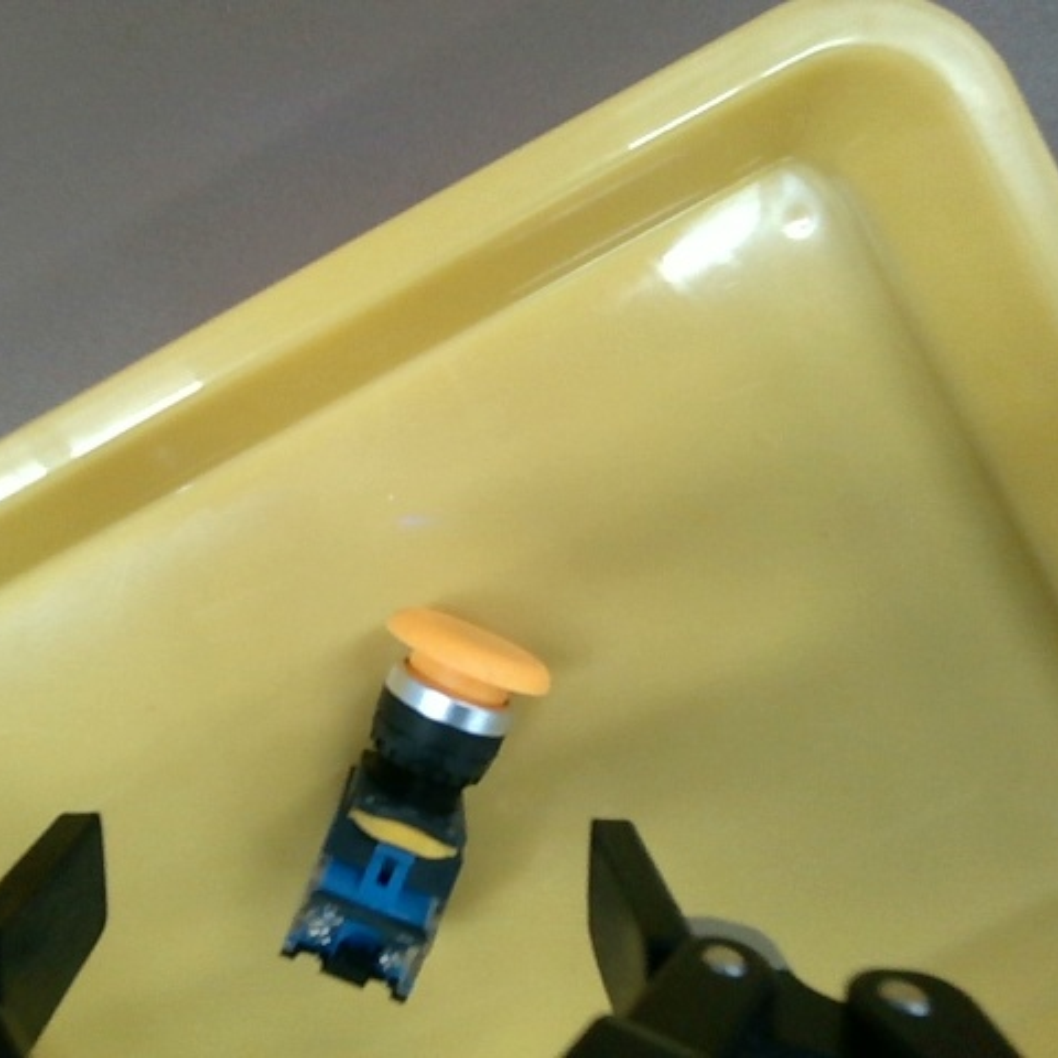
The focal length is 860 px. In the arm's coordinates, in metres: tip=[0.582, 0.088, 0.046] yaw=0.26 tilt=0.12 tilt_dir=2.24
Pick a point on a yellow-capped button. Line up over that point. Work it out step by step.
Yellow-capped button: at (422, 803)
Spot straight below the gripper: (362, 822)
Offset right in the picture ~ 0.012 m
Offset up in the picture ~ 0.003 m
Picture right, in the arm's axes = (cos(yaw), sin(yaw)) = (cos(0.26), sin(0.26)) = (0.966, 0.257)
Picture up, in the arm's axes = (-sin(yaw), cos(yaw)) = (-0.257, 0.966)
Move = offset right * picture right + offset up * picture up = 0.012 * (0.966, 0.257) + 0.003 * (-0.257, 0.966) = (0.011, 0.006) m
New position = tip + move = (0.582, 0.088) + (0.011, 0.006) = (0.593, 0.094) m
Length of the move = sqrt(0.011**2 + 0.006**2) = 0.013 m
Lined up before the move (within 0.02 m)? 0.013 < 0.02, so yes
